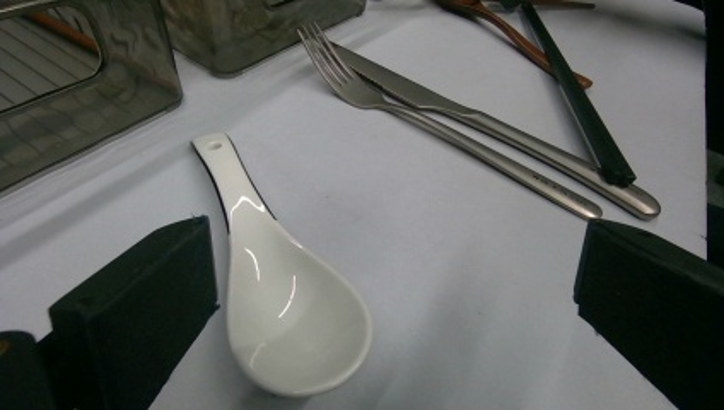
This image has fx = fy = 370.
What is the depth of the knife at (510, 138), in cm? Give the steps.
Real size ≈ 20.0 cm
Endpoints: (341, 56), (660, 212)
Size in pixels = √((660 - 341)² + (212 - 56)²) = 355 px
Distance from the camera = focal length · real size / size in pixels = 370 · 20.0 / 355 = 20.8 cm
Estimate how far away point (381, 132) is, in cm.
20.6
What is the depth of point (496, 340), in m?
0.14
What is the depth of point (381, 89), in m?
0.23
